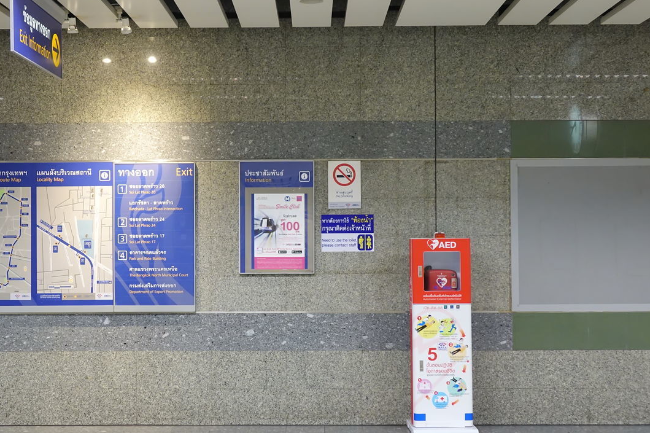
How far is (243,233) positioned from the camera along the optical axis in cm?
533

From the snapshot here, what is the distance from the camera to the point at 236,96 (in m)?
5.39

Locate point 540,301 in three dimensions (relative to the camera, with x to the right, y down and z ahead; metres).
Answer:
(1.81, 0.71, 5.43)

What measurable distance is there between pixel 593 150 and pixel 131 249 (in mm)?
3990

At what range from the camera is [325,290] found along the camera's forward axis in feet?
17.6

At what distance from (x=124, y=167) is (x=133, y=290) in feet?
3.41

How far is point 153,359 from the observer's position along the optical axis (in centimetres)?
529

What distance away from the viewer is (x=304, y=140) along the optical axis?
5.38 m

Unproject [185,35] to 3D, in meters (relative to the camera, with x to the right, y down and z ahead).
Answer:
(-1.20, -1.54, 5.39)

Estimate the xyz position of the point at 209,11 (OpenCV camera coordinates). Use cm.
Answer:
(-88, -157, 484)

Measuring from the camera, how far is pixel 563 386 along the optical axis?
540 centimetres

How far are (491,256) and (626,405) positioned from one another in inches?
65.2

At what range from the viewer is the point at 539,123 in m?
5.46

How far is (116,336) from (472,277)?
3.06m

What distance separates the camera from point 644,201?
216 inches

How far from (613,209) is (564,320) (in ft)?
3.35

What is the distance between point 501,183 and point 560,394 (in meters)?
1.83

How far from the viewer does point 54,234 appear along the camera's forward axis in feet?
17.4
